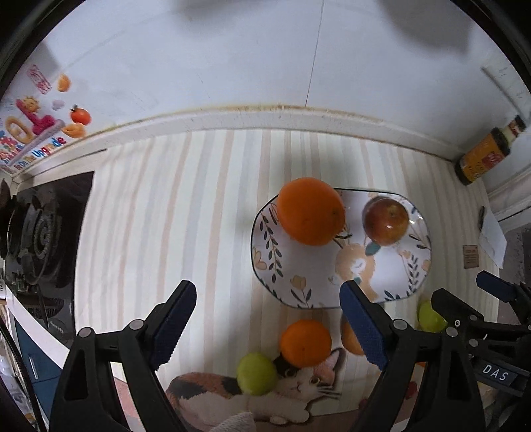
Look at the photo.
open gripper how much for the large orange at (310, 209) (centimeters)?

7.5 centimetres.

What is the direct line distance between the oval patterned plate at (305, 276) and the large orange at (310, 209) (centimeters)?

9.6 centimetres.

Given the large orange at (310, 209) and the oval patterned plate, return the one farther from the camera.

The oval patterned plate.

